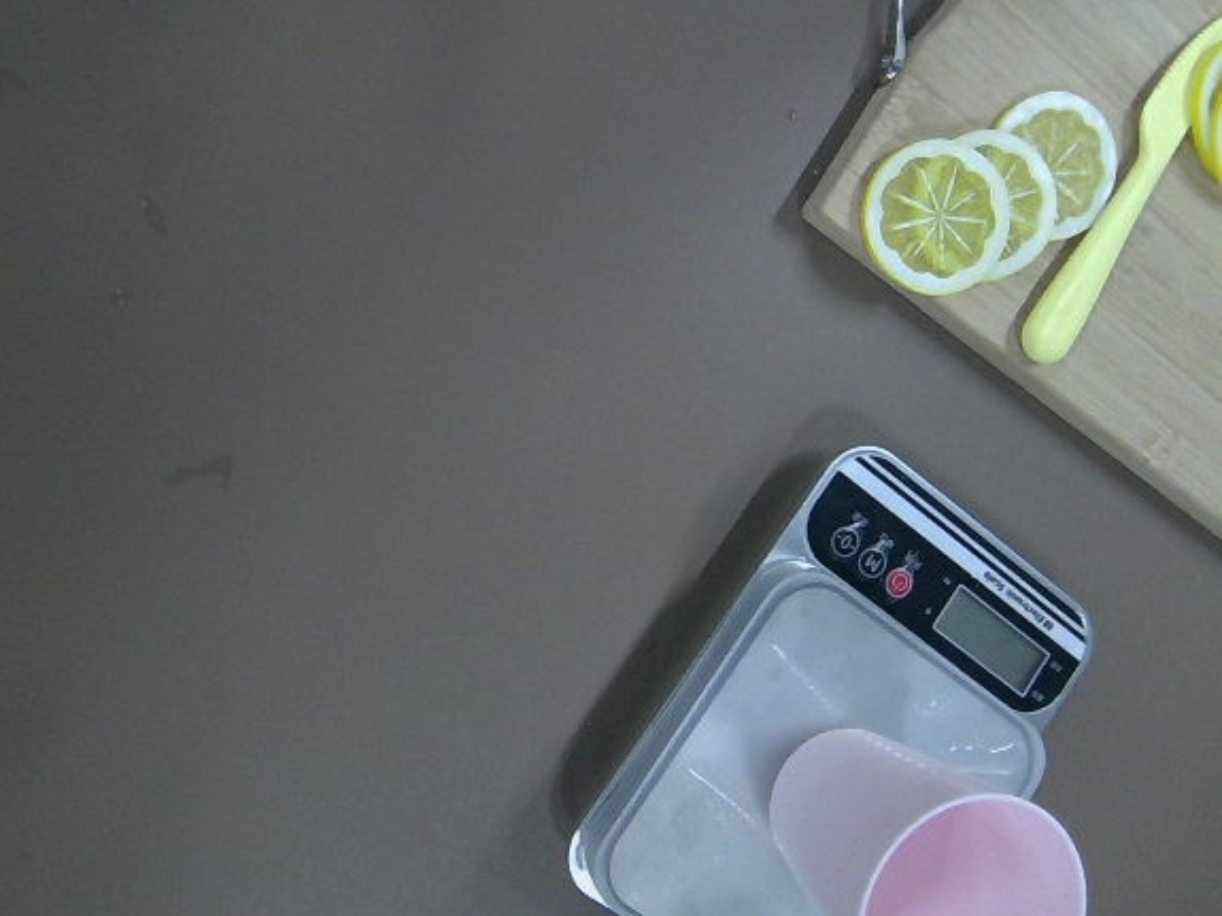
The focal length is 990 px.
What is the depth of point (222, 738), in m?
0.360
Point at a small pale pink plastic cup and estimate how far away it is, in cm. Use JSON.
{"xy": [889, 838], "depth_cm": 28.8}
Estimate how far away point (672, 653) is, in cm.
39.5
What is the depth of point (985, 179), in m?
0.377
